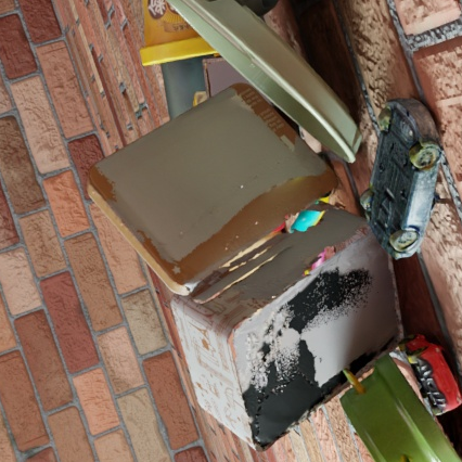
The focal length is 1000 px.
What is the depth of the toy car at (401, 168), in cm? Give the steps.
Edge pixels: (423, 103), (388, 253)
Real span ≈ 10.7 cm
Apparent span = √((423 − 388)² + (253 − 103)²) = 154 px
Depth = focal length × real span / apparent span = 1000 × 10.7 / 154 = 69.5 cm
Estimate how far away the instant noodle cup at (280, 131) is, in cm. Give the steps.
Edge pixels: (195, 92), (293, 215)
Real span ≈ 15.8 cm
Apparent span = √((293 − 195)² + (215 − 92)²) = 157 px
Depth = focal length × real span / apparent span = 1000 × 15.8 / 157 = 100.6 cm
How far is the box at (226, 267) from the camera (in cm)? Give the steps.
Edge pixels: (171, 118), (333, 397)
Real span ≈ 26.3 cm
Apparent span = √((333 − 171)² + (397 − 118)²) = 323 px
Depth = focal length × real span / apparent span = 1000 × 26.3 / 323 = 81.4 cm
